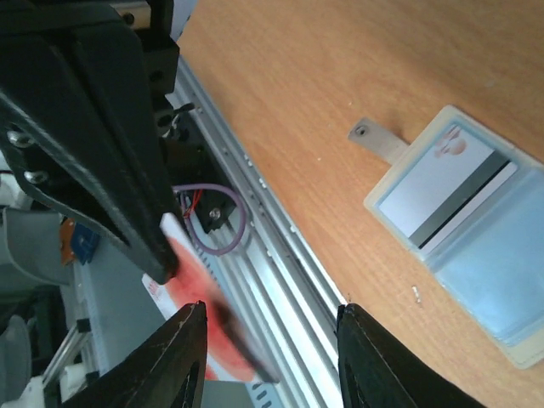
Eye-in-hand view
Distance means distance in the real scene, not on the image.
Euclidean the point at (516, 63)–the point at (478, 175): 81 mm
the point at (238, 273)–the point at (505, 87) distance: 310 mm
depth at the point at (524, 169): 215 mm
the point at (478, 175) depth (from camera): 231 mm
the point at (238, 273) distance to camera: 398 mm
the point at (253, 308) vs the point at (516, 63) nearer camera: the point at (516, 63)
straight-line distance the point at (524, 169) to the point at (199, 277): 224 mm
